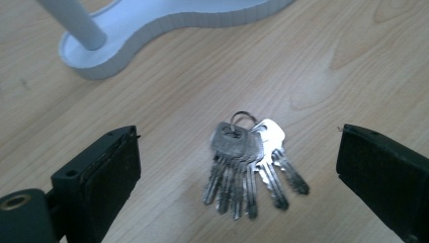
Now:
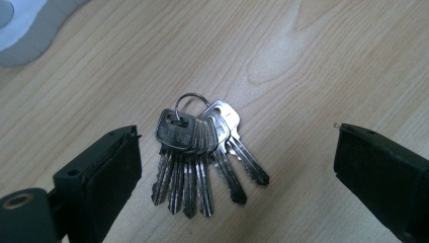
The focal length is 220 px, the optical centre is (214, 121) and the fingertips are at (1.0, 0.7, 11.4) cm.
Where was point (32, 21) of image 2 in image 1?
[121, 47]
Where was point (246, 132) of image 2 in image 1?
[288, 148]
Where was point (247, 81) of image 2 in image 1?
[290, 106]
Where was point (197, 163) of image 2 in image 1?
[245, 170]
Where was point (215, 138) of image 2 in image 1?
[262, 149]
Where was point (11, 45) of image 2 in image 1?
[102, 62]
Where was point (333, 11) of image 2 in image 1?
[363, 56]
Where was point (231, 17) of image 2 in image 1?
[277, 55]
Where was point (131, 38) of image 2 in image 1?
[193, 65]
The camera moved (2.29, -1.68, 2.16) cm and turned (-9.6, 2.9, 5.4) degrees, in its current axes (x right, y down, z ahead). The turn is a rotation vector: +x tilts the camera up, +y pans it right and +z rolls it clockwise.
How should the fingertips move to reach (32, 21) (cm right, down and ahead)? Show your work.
In image 1: (121, 47)
Lens distortion: small
With the camera's turn undone = (121, 47) rotated by (9.6, -2.9, -5.4) degrees = (91, 12)
Disparity in x = 91 - 32 = 59 px
Pixels from centre = 91 - 214 = -123 px
Depth = (focal length * move right - pixels from centre * move ahead) / disparity = (220 * 2.29 - (-123) * 2.16) / 59 = (503.8 - (-265.68)) / 59 = 769.48 / 59 = 13.0 cm
Right of the camera = (x - centre x) * depth / focal length = (32 - 214) * 13.0 / 220 = -10.8 cm
Down from the camera = (y - centre y) * depth / focal length = (21 - 121) * 13.0 / 220 = -5.9 cm
From the fingertips = (right, down, depth) - fingertips = (-10.8, -5.9, 13.0) - (1.0, 0.7, 11.4) = (-11.8, -6.6, 1.6) cm
Would closing now pinch that exact spot? no
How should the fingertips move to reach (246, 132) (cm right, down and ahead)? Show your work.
In image 1: (288, 148)
Lens distortion: small
With the camera's turn undone = (288, 148) rotated by (9.6, -2.9, -5.4) degrees = (276, 104)
Disparity in x = 276 - 246 = 30 px
Pixels from centre = 276 - 214 = 62 px
Depth = (focal length * move right - pixels from centre * move ahead) / disparity = (220 * 2.29 - 62 * 2.16) / 30 = (503.8 - 133.92) / 30 = 369.88 / 30 = 12.3 cm
Right of the camera = (x - centre x) * depth / focal length = (246 - 214) * 12.3 / 220 = 1.8 cm
Down from the camera = (y - centre y) * depth / focal length = (132 - 121) * 12.3 / 220 = 0.6 cm
From the fingertips = (right, down, depth) - fingertips = (1.8, 0.6, 12.3) - (1.0, 0.7, 11.4) = (0.8, -0.1, 0.9) cm
Would closing now pinch that exact spot? maybe
